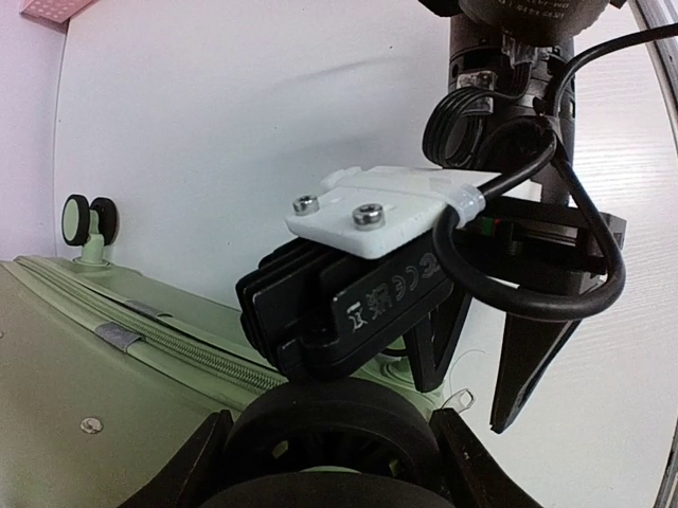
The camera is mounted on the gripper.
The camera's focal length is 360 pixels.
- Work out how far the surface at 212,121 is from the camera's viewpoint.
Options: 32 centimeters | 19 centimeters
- 32 centimeters
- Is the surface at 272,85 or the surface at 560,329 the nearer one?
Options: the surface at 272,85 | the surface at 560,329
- the surface at 560,329
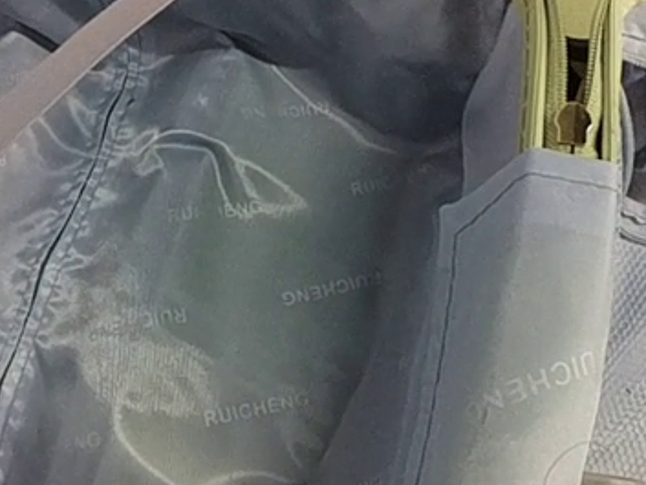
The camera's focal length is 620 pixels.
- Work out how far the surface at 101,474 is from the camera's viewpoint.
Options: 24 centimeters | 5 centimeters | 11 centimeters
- 24 centimeters
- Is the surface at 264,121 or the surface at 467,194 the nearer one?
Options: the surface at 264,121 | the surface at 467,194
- the surface at 467,194
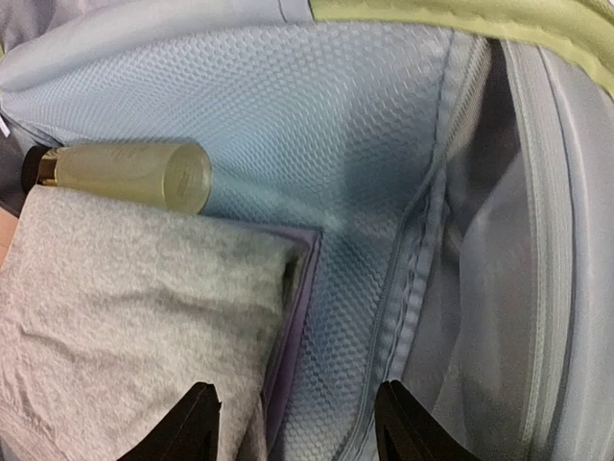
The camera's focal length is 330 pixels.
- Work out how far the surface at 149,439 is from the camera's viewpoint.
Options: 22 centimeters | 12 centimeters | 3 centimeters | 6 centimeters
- 6 centimeters
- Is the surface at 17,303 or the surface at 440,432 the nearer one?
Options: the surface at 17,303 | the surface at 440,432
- the surface at 440,432
